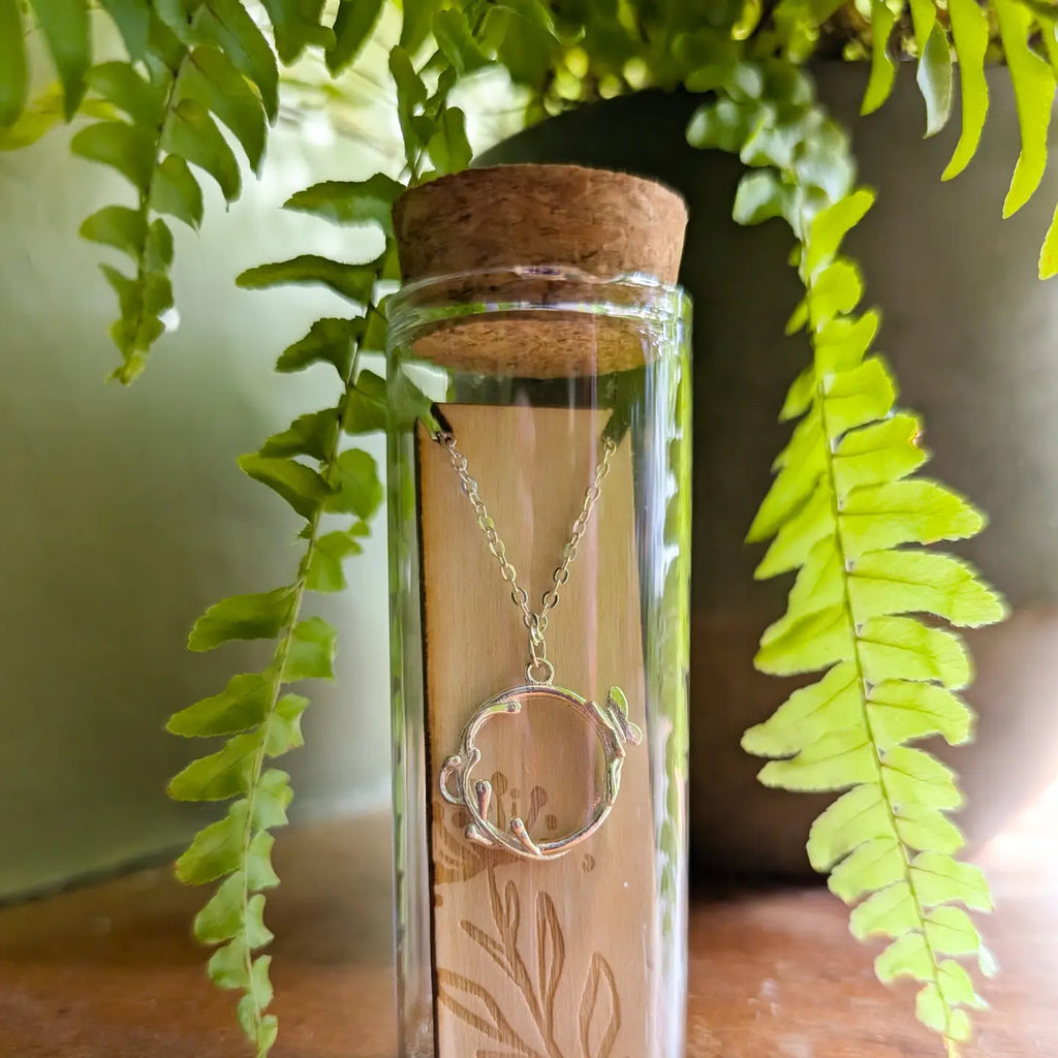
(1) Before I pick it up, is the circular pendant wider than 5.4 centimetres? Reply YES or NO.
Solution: NO
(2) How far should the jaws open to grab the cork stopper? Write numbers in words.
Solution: four centimetres
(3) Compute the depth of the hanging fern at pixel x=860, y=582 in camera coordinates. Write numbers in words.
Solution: twenty centimetres
